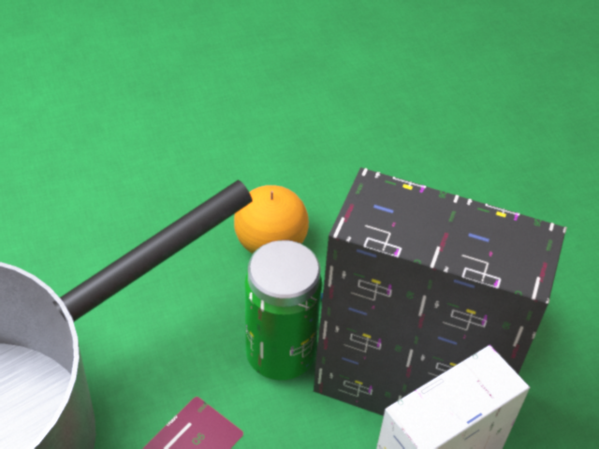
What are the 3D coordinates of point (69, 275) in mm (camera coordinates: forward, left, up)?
(829, 212, -47)

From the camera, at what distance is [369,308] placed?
2.114 feet

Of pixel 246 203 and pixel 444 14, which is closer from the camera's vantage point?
pixel 246 203

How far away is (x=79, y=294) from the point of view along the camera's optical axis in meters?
0.67

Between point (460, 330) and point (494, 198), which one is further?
point (494, 198)

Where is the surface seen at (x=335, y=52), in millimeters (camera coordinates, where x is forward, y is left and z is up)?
(1056, -42, 202)

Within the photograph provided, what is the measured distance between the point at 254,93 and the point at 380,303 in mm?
434

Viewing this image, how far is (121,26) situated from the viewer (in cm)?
107.3

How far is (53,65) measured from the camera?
40.21 inches

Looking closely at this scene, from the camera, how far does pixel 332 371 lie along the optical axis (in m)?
0.72

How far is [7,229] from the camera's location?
0.86 metres

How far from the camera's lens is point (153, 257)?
689 millimetres

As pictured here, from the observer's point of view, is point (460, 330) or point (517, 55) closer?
point (460, 330)

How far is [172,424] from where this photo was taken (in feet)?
2.40

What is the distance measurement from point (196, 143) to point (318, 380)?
32.3 centimetres

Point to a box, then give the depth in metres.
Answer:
(426, 288), 0.605 metres

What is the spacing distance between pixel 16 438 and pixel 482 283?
0.39 meters

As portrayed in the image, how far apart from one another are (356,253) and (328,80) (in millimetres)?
455
